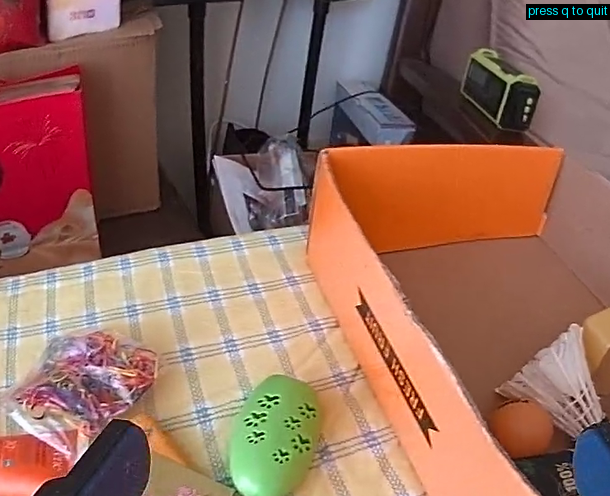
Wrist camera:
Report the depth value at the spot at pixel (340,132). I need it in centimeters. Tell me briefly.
I'd estimate 107.8 cm.
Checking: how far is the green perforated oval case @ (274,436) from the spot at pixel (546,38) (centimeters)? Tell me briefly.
Roughly 87.2 cm in a straight line.
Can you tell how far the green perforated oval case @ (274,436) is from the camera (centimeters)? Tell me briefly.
Depth: 24.1 cm.
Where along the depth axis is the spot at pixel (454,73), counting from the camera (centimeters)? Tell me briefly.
About 94.1 cm from the camera.
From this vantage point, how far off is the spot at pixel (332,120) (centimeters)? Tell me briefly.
About 111.9 cm.
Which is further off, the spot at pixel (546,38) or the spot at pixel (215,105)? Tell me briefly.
The spot at pixel (215,105) sits farther back.
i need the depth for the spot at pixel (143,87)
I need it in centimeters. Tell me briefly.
The spot at pixel (143,87) sits about 59.9 cm away.
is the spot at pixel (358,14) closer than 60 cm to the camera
no
